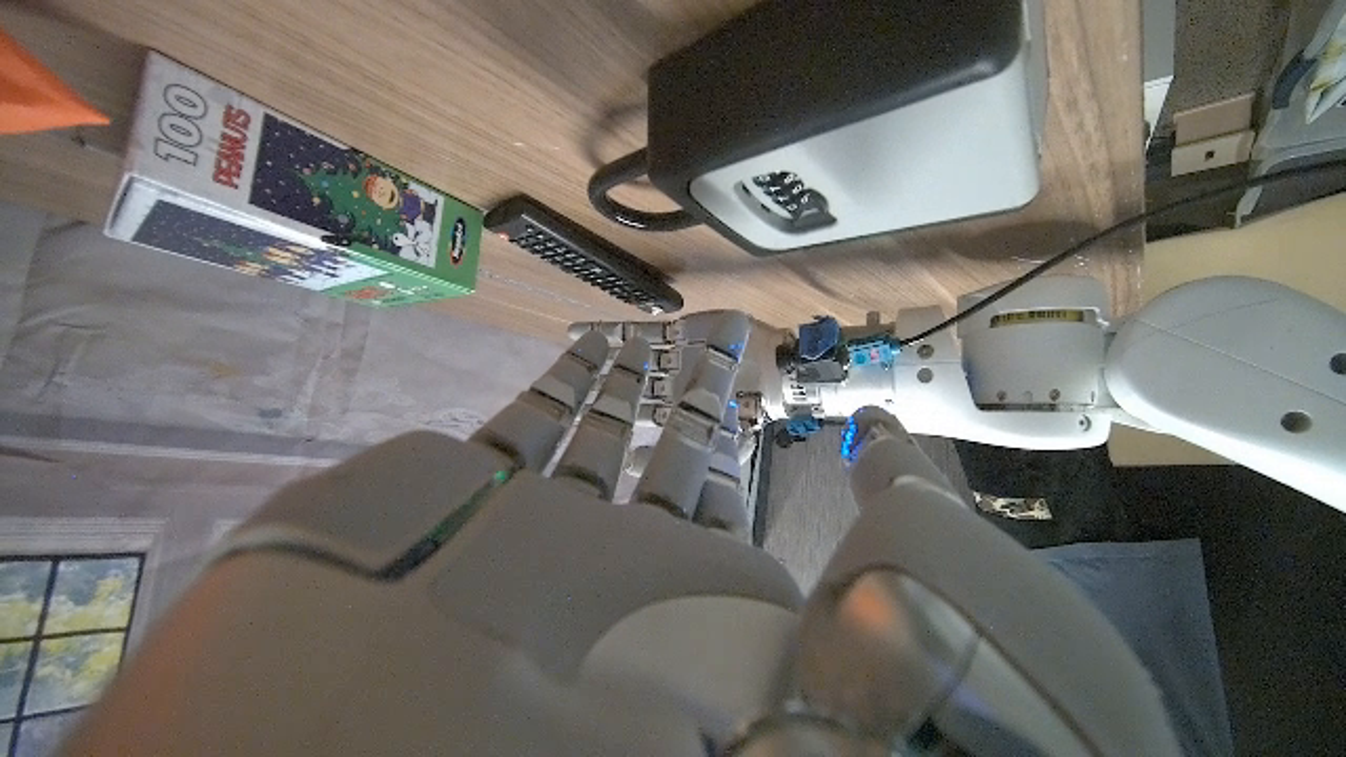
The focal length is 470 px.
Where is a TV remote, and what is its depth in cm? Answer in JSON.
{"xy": [579, 257], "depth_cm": 33.7}
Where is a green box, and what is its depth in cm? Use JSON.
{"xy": [295, 190], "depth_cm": 24.1}
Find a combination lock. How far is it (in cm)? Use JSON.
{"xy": [863, 116], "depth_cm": 13.5}
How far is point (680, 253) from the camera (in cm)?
36.3
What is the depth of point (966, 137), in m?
0.138
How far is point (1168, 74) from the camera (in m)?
1.142
